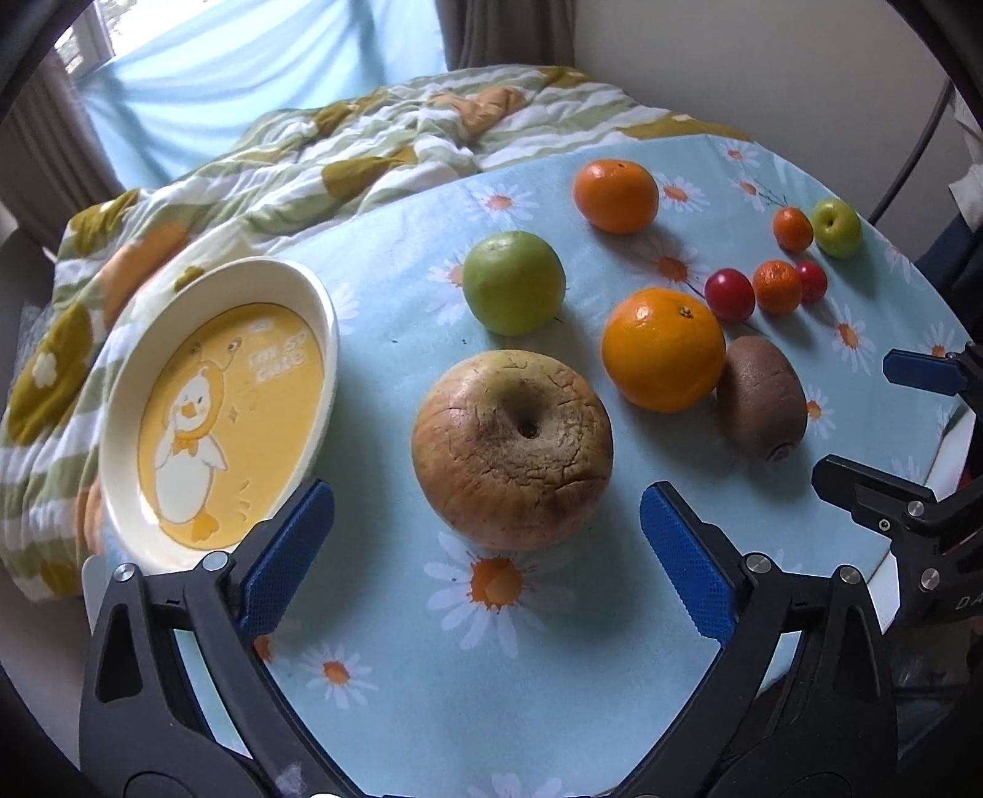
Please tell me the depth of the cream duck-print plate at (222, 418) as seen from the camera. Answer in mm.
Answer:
Depth: 181mm.
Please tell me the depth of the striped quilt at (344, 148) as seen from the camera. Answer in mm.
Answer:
Depth: 714mm.
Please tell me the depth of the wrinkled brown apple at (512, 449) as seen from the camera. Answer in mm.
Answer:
Depth: 108mm.
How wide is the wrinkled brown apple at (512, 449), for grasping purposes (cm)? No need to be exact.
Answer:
About 7cm, judging by the image.
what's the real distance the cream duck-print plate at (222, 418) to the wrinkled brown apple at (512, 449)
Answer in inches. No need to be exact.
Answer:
Straight line: 7in.
